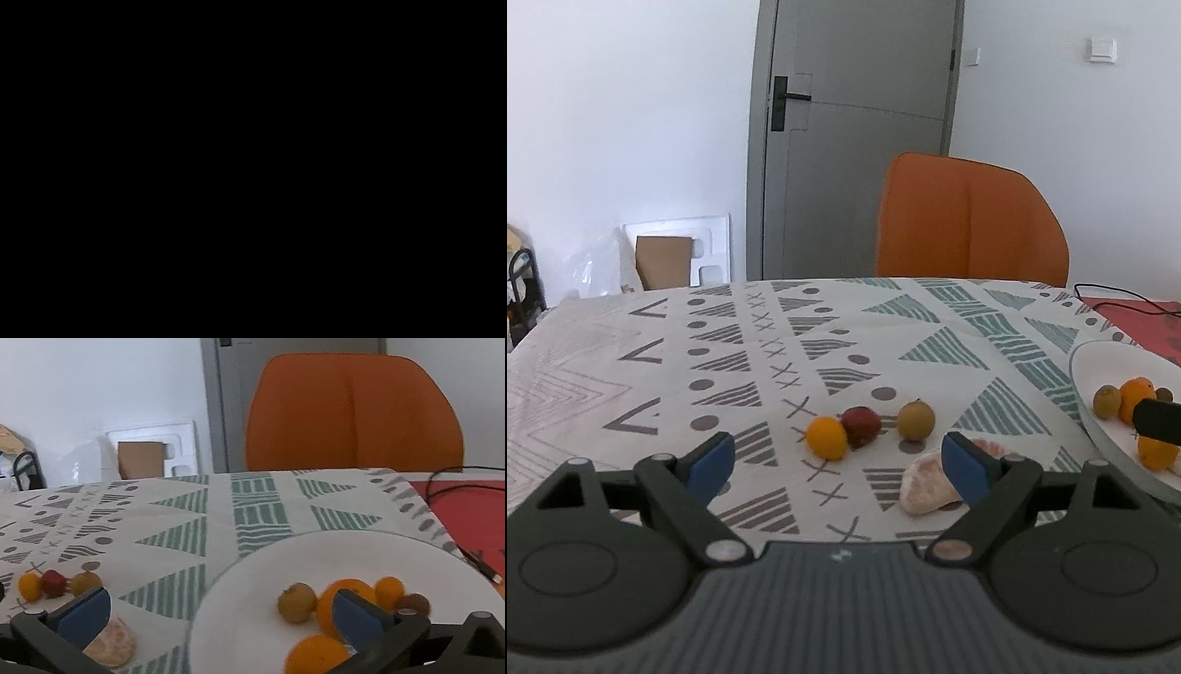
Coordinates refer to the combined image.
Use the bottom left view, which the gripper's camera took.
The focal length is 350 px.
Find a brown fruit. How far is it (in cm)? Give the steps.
Position in the image: (297, 602)
Opposite edges: (280, 615), (315, 591)
Size in pixels = sqrt((315 - 280)^2 + (615 - 591)^2) = 42 px
True size: about 2.8 cm
Distance = focal length * true size / size in pixels = 350 * 2.8 / 42 = 23.3 cm
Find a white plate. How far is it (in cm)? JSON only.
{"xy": [348, 553], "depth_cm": 25.4}
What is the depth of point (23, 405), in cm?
164.4
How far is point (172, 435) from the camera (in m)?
1.663
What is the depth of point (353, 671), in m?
0.061
